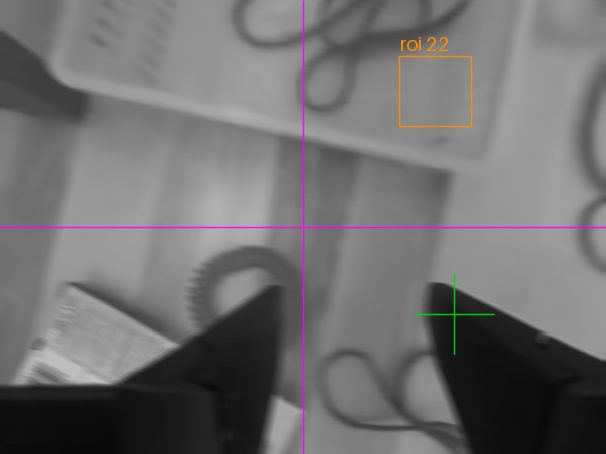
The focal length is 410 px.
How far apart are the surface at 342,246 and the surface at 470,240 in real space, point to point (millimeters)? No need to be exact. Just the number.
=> 59
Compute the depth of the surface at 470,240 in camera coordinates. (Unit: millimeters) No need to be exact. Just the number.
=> 184
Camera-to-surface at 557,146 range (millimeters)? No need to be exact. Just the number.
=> 185
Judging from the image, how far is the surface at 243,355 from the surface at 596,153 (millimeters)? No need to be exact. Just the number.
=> 195
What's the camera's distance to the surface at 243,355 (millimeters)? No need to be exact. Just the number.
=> 69
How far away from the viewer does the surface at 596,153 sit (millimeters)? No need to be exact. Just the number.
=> 183
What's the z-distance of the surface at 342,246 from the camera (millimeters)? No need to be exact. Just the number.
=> 187
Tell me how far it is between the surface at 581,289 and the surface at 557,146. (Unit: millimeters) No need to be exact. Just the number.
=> 67
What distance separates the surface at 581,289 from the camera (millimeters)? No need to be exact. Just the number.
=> 180
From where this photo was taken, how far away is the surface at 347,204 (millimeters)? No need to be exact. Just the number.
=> 188
